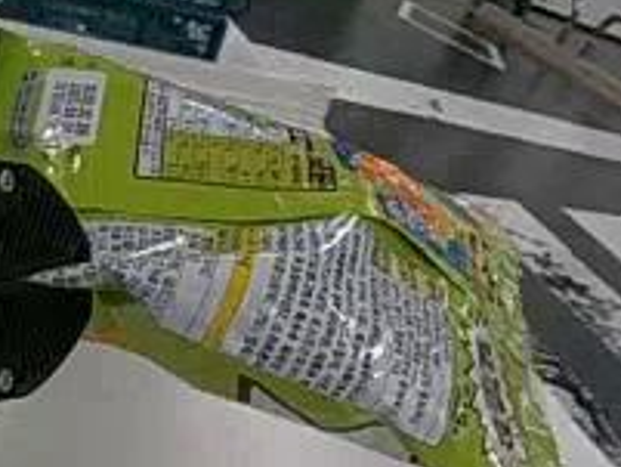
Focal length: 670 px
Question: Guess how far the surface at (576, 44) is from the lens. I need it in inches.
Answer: Approx. 314.1 inches

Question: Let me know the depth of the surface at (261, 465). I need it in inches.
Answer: Approx. 13.2 inches

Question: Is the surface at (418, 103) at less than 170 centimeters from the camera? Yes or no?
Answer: No

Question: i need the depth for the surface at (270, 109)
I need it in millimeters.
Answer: Approx. 741 millimeters

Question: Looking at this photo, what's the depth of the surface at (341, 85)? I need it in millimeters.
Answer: Approx. 3676 millimeters

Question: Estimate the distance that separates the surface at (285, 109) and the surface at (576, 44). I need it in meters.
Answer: Approx. 8.129 meters

